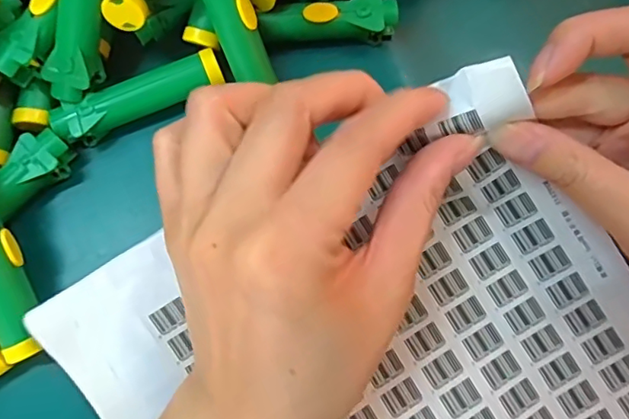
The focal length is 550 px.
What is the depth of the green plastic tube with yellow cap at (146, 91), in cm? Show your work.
Edge pixels: (54, 133), (218, 65)
Actual span ≈ 8.5 cm
Span in the image = √((218 − 54)² + (133 − 65)²) = 178 px
Depth = focal length × actual span ÷ span in the image = 550 × 8.5 ÷ 178 = 26.3 cm
